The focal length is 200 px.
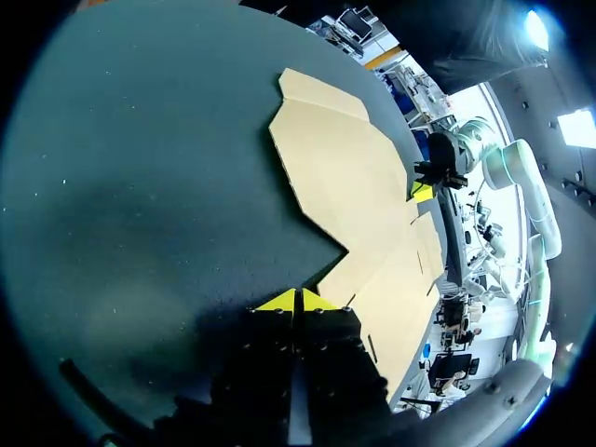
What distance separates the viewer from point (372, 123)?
0.279m

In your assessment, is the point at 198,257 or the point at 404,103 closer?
the point at 198,257

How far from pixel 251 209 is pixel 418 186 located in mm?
318

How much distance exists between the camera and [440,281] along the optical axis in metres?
0.388

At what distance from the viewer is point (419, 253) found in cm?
27.6

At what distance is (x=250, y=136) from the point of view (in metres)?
0.117

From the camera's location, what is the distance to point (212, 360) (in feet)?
0.228

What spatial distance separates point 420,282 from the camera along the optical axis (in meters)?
0.259

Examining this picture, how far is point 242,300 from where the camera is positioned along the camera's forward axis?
0.090m

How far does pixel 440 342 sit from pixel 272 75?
591.4 cm

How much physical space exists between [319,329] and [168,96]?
14.8cm

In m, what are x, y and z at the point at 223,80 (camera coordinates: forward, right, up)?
(0.111, -0.057, 0.102)

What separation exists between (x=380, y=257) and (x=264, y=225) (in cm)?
12.9

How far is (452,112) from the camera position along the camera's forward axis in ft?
9.299

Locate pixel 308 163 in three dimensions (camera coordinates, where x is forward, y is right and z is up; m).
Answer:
(0.141, 0.007, 0.041)

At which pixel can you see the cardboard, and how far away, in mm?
[358, 196], 179 mm

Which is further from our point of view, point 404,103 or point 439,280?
point 404,103

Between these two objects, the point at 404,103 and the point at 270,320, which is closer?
the point at 270,320
